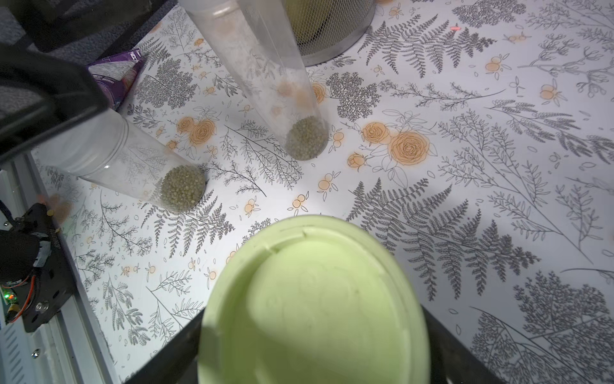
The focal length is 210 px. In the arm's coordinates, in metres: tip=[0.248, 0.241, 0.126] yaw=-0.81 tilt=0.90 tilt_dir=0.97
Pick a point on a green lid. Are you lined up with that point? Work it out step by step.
Green lid: pixel (312, 299)
Where the gripper would land if lowered straight down: (311, 316)
Offset right in the image: about 0.007 m
Offset up in the image: about 0.007 m
Image right, in the arm's axes = (cos(yaw), sin(yaw)) = (cos(-0.81), sin(-0.81)) = (0.689, -0.724)
Image up, in the arm's axes = (-sin(yaw), cos(yaw)) = (0.724, 0.689)
Move = offset right * image right + offset up * image up = 0.007 * (0.689, -0.724) + 0.007 * (0.724, 0.689) = (0.010, 0.000) m
New position = tip + move = (0.248, 0.241) + (0.010, 0.000) = (0.258, 0.241) m
Length of the move = sqrt(0.010^2 + 0.000^2) = 0.010 m
Lined up (within 0.02 m)? 0.010 < 0.02, so yes
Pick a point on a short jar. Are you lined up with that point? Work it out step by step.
Short jar: pixel (133, 159)
Where the gripper would land if lowered straight down: (311, 316)
Offset right in the image: about -0.181 m
Offset up in the image: about 0.117 m
Image right, in the arm's axes = (cos(yaw), sin(yaw)) = (cos(-0.81), sin(-0.81)) = (0.689, -0.724)
Image up, in the arm's axes = (-sin(yaw), cos(yaw)) = (0.724, 0.689)
Move = offset right * image right + offset up * image up = -0.181 * (0.689, -0.724) + 0.117 * (0.724, 0.689) = (-0.040, 0.212) m
New position = tip + move = (0.248, 0.241) + (-0.040, 0.212) = (0.208, 0.453) m
Length of the move = sqrt((-0.040)^2 + 0.212^2) = 0.216 m
Lined up (within 0.02 m)? 0.216 >= 0.02, so no
